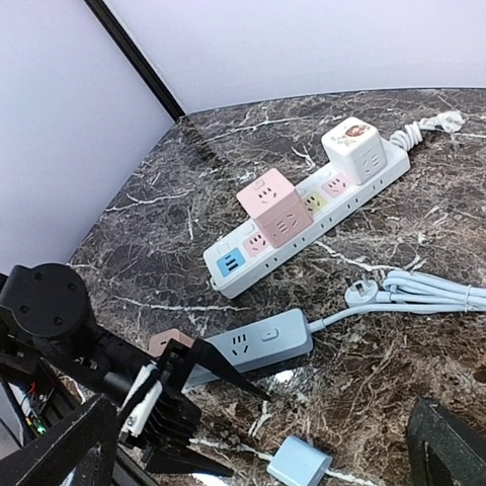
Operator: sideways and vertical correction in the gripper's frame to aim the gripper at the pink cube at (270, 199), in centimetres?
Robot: Aligning the claw with the pink cube at (270, 199) in the gripper's frame takes 0.7 centimetres right and 3.3 centimetres down.
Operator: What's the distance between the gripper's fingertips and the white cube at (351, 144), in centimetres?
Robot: 34.3 centimetres from the fingertips.
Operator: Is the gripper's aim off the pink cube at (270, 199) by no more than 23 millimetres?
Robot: no
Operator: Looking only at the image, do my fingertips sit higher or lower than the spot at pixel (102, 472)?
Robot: In the image, the fingertips appear higher than the spot at pixel (102, 472).
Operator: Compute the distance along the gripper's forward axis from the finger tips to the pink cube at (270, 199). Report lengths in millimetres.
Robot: About 303 millimetres, forward only.
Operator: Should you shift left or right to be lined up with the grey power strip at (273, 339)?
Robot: The grey power strip at (273, 339)? right.
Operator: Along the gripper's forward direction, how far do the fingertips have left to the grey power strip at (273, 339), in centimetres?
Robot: Looks like 20.9 centimetres.
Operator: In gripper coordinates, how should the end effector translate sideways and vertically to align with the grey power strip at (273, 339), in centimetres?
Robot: Move the gripper 1.0 centimetres right and 15.0 centimetres down.
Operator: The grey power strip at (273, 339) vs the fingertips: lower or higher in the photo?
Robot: In the photo, the grey power strip at (273, 339) appears higher than the fingertips.
